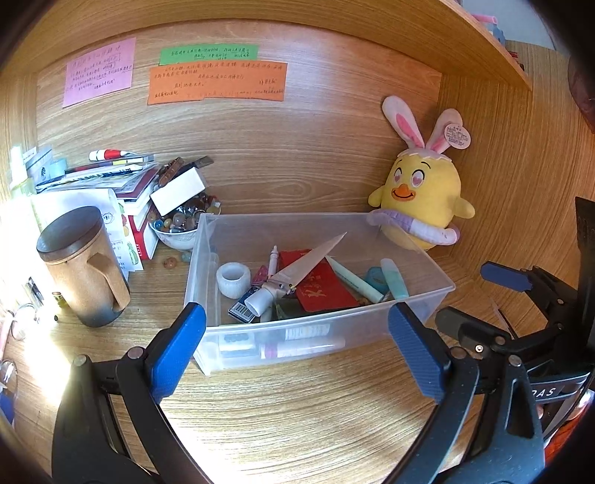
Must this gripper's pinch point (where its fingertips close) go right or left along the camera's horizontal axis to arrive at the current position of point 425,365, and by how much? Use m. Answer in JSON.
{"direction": "right", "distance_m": 0.049}

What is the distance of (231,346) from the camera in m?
0.15

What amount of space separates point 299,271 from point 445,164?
0.29m

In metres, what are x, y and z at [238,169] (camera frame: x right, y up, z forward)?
(-0.094, 0.114, 0.345)

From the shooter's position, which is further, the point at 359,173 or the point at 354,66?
the point at 359,173

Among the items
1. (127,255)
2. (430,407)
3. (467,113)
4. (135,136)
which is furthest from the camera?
(467,113)

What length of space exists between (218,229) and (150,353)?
0.21 m

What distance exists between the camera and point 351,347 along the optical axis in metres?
0.21

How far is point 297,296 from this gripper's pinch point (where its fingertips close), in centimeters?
8.3

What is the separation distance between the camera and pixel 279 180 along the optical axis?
37.5 centimetres

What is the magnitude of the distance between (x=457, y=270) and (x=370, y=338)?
261mm

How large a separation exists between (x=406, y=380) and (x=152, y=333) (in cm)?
27.1

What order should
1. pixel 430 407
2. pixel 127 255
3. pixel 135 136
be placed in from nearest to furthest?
pixel 430 407 → pixel 127 255 → pixel 135 136

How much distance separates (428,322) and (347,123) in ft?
1.09

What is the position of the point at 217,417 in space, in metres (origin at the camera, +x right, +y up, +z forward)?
(-0.067, -0.147, 0.139)

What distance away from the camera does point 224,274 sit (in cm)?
25.1

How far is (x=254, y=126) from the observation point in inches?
12.35

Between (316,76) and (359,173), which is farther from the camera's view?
(359,173)

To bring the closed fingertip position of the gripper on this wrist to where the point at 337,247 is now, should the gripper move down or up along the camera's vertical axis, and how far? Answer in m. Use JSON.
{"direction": "up", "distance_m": 0.025}

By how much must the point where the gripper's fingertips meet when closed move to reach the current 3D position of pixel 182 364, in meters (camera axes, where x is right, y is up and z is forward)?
(-0.048, -0.017, -0.054)

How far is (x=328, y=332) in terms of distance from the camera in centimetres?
17.2

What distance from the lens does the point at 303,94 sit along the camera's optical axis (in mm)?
303

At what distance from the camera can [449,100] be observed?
0.31 m

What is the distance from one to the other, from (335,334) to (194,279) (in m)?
0.12

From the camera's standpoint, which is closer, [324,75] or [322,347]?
[322,347]

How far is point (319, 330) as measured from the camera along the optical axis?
0.17 metres

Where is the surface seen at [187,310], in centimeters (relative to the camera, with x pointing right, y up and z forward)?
(-5.3, -3.3, 9.7)
